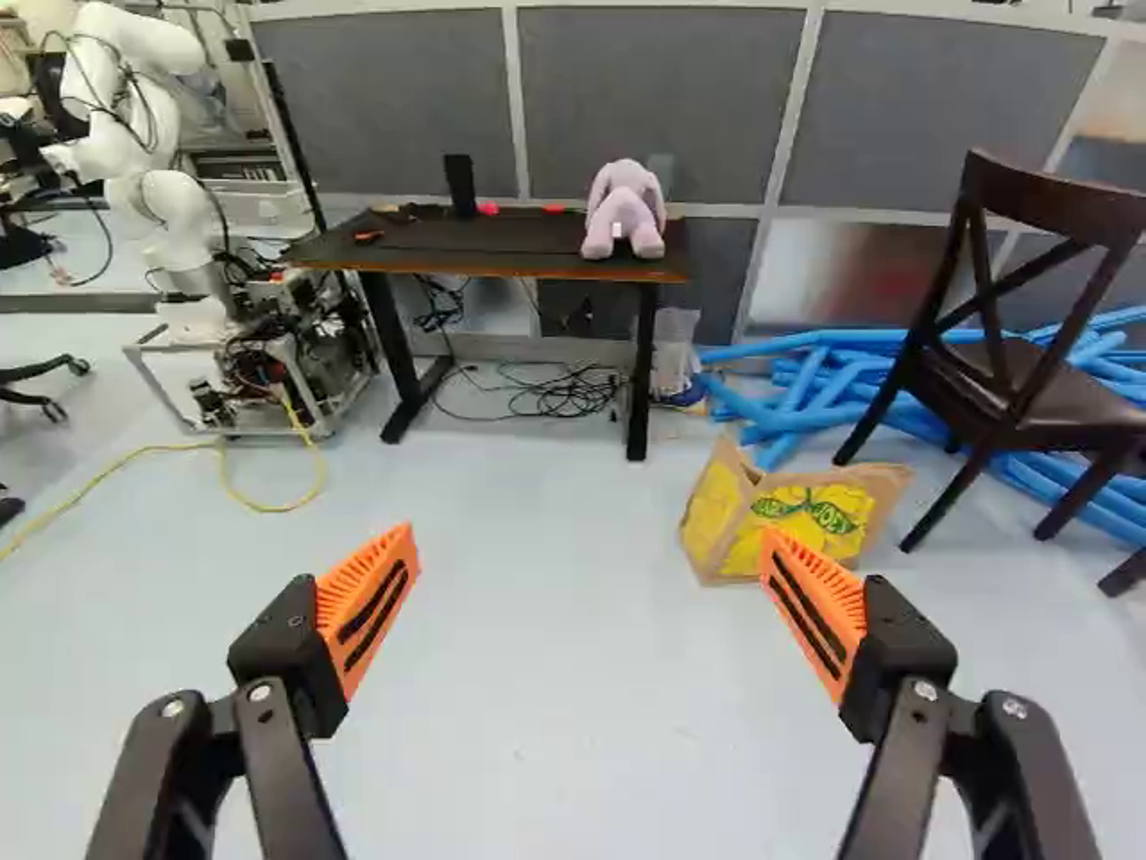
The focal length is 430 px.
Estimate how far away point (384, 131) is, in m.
1.39
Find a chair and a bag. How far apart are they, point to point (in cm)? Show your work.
Chair: at (1075, 421), depth ≈ 94.3 cm
Bag: at (810, 513), depth ≈ 102.9 cm
Difference across the image ≈ 61.9 cm
Depth difference = 102.9 − 94.3 = 8.6 cm
Total distance = √(difference across the image² + depth difference²) = √(61.9² + 8.6²) = 62.5 cm
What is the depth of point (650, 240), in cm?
104.1
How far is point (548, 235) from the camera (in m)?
1.26
